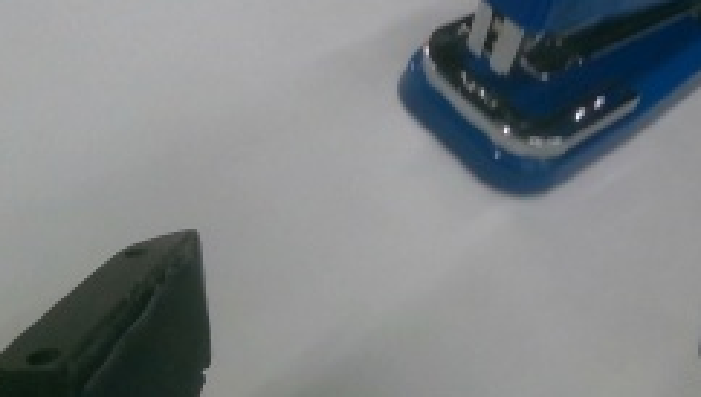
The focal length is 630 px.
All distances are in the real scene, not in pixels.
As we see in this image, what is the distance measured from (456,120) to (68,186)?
0.335 ft

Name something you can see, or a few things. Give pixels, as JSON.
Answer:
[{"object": "stapler", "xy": [583, 36]}]

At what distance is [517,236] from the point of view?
6.41 inches

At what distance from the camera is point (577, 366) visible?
5.57 inches

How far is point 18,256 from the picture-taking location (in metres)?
0.149

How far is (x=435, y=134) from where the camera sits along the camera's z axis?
0.594 ft

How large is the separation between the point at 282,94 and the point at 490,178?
65mm

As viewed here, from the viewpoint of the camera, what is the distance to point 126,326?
0.073 metres

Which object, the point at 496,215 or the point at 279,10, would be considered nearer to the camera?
the point at 496,215

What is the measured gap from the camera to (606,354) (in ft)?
0.471

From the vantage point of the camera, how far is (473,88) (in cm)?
17.1

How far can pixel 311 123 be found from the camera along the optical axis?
0.595 ft

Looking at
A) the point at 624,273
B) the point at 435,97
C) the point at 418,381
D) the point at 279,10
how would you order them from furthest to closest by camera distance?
the point at 279,10, the point at 435,97, the point at 624,273, the point at 418,381

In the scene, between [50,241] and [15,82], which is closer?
[50,241]

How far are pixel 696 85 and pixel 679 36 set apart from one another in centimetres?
1.8

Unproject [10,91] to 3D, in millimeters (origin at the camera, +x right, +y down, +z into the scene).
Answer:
(-93, -29, 180)

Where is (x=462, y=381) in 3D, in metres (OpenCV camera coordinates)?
(0.025, 0.041, 0.137)

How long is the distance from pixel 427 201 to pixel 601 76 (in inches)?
2.53
